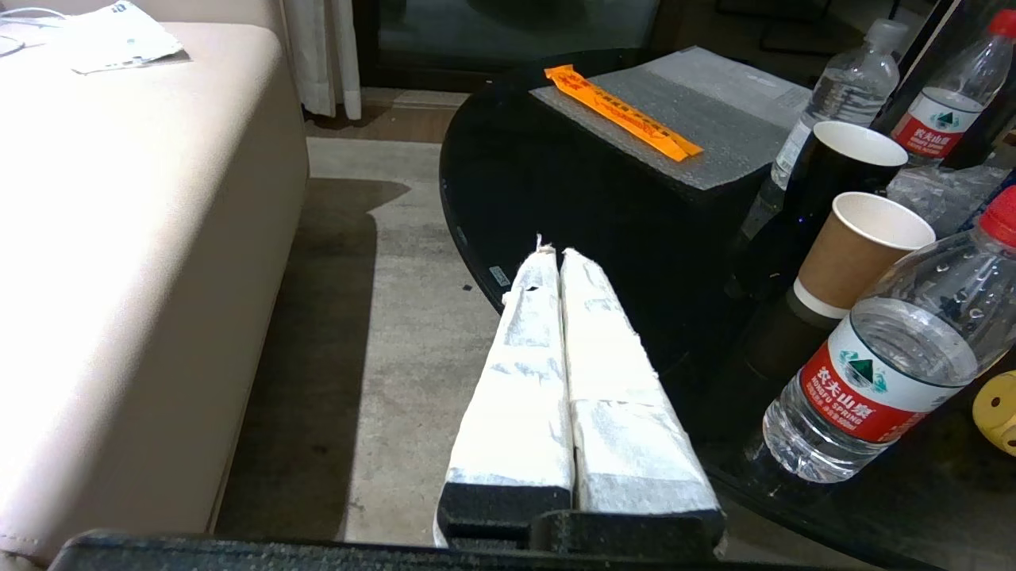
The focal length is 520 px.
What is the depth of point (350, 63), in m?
1.42
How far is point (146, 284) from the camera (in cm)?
42.7
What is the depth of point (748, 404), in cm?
39.4
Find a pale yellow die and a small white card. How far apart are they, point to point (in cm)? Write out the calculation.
Pale yellow die: at (996, 397), depth: about 38.6 cm
Small white card: at (114, 38), depth: about 66.8 cm
Offset across the image: about 97.5 cm
Depth offset = 66.8 - 38.6 = 28.2 cm
Distance = sqrt(offset across the image^2 + depth offset^2) = sqrt(97.5^2 + 28.2^2) = 101.5 cm
